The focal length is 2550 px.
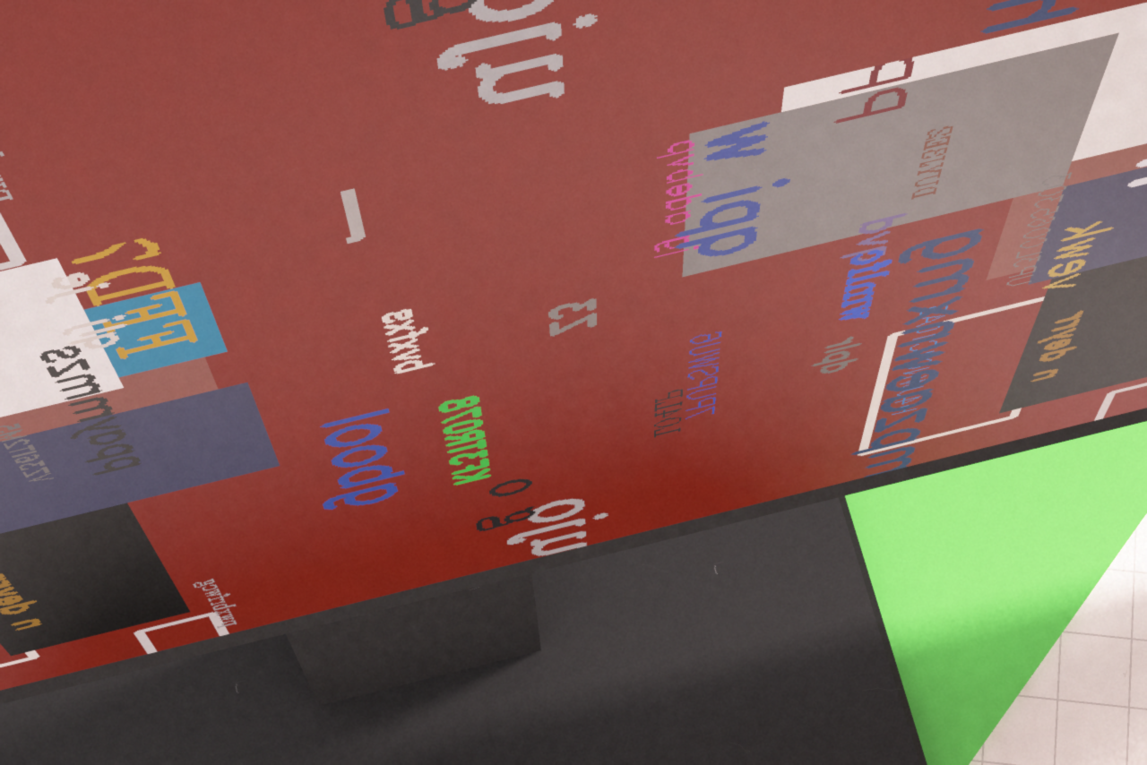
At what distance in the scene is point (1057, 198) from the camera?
407 millimetres

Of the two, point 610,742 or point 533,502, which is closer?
point 533,502

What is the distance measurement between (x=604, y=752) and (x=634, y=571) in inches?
1.79

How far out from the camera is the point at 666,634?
0.62 meters

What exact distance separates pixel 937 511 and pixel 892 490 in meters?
0.01

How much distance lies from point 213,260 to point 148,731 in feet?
0.94

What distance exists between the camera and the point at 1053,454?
0.64 metres

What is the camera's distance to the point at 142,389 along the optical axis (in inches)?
15.22

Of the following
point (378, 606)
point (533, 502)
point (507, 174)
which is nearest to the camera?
point (507, 174)

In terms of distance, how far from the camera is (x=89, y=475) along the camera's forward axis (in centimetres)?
41.3

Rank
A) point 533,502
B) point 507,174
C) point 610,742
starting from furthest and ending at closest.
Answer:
point 610,742 → point 533,502 → point 507,174

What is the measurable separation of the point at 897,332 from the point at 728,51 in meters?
0.12

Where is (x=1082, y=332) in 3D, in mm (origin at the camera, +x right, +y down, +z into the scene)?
(94, -9, 470)

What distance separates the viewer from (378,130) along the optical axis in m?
0.33

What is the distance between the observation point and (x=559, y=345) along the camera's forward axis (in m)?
0.41

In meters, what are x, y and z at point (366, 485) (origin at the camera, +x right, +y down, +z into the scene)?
(-0.036, 0.018, 0.451)

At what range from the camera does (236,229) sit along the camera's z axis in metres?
0.34

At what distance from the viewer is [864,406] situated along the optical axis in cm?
47.8

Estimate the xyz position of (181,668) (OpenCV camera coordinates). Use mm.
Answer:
(-95, 69, 618)

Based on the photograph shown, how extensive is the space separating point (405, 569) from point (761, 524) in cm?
15.1

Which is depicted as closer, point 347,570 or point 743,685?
point 347,570

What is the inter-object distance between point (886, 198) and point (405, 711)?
0.26 metres

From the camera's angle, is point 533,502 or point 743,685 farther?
point 743,685
